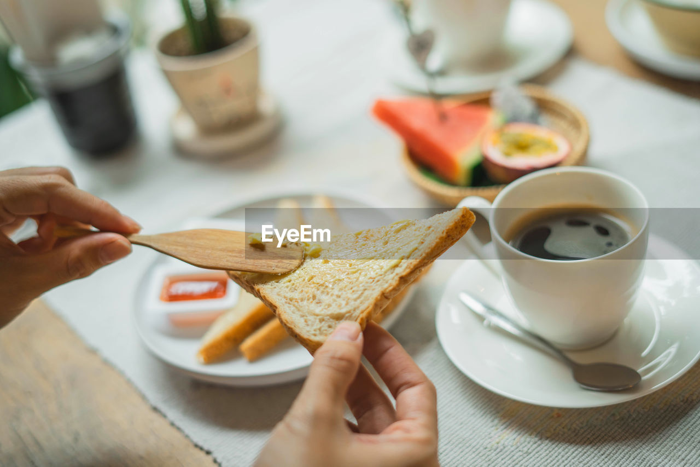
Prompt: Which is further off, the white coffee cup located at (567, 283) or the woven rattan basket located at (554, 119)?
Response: the woven rattan basket

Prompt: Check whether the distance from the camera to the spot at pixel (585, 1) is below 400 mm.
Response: no

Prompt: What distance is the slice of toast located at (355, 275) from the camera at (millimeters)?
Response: around 442 mm

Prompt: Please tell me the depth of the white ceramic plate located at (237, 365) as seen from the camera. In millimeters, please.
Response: around 515 mm

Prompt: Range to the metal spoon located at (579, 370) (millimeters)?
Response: around 447 mm

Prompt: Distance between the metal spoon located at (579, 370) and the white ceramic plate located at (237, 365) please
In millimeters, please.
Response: around 210 mm

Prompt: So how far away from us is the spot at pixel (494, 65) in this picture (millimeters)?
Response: around 774 mm

